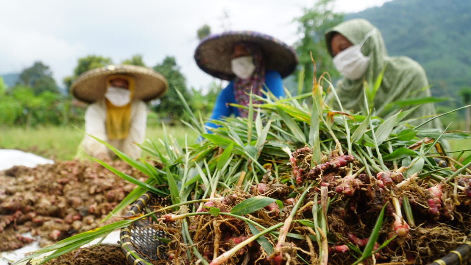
The distance between the camera and point (301, 172) comes out to 0.54 m.
Comparing the blue shirt at (230, 97) and the farmer in green hooded jacket at (368, 66), the more distant object is the blue shirt.
The z-distance from the camera to the wide-brim woven hat at (223, 52) is 1.55 m.
In the comparison between the farmer in white long-sleeve shirt at (117, 107) and point (397, 90), the closer to the camera is point (397, 90).
